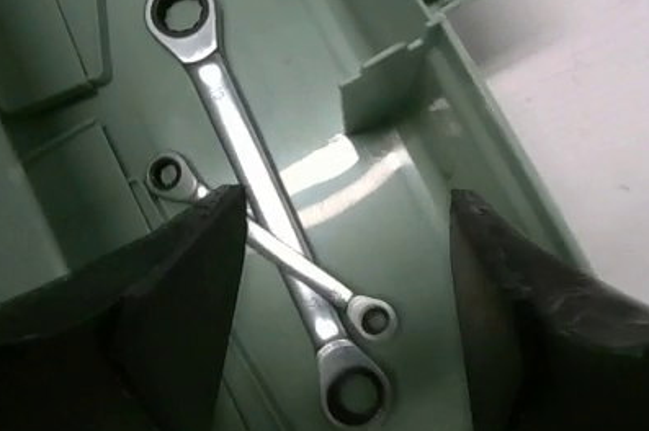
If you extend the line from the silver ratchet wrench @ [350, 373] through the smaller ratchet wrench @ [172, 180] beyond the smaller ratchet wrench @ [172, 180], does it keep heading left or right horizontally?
left
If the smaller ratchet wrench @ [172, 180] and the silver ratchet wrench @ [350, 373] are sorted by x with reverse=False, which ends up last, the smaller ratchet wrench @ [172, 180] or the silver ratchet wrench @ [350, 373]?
the silver ratchet wrench
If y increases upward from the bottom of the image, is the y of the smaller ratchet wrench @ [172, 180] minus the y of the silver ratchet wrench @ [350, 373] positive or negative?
positive
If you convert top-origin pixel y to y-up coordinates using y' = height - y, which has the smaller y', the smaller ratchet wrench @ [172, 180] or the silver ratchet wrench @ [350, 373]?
the silver ratchet wrench
